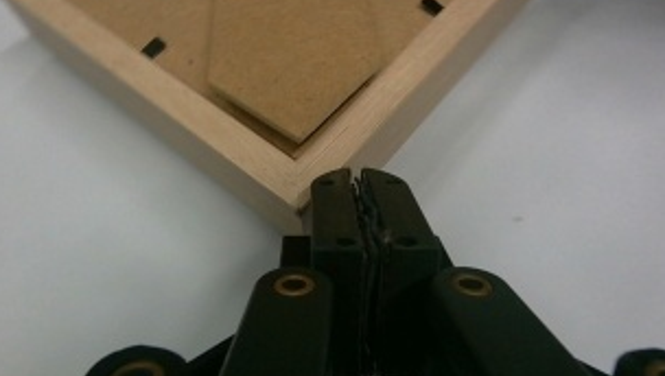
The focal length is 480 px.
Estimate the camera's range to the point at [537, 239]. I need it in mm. 127 mm
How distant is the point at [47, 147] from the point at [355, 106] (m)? 0.102 m
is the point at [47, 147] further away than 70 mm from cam yes
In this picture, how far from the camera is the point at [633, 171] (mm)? 135 mm
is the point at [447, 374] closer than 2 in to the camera no
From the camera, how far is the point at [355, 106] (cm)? 10.7 cm
